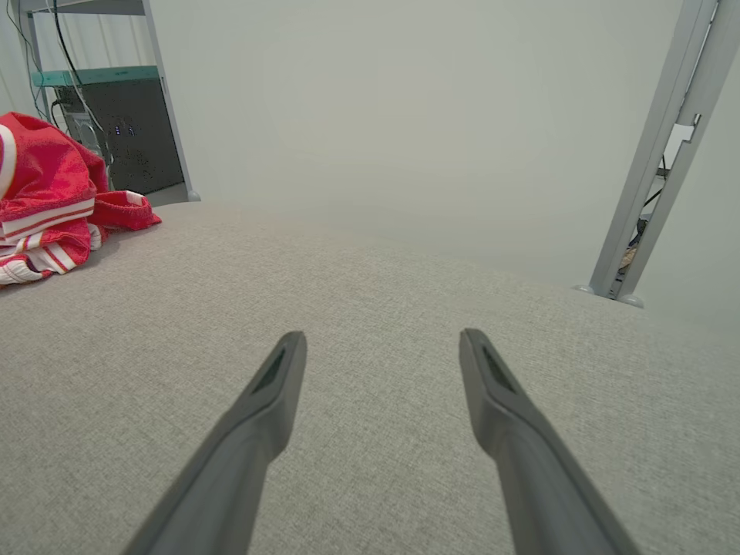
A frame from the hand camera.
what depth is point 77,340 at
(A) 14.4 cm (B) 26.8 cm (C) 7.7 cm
B
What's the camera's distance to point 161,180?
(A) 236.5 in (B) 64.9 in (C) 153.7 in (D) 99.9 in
B
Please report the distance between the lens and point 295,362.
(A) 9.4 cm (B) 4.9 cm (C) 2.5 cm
A
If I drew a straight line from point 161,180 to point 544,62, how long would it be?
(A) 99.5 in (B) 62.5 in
B
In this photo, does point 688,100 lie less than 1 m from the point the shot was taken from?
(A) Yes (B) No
A
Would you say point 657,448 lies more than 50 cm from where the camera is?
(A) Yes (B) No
B
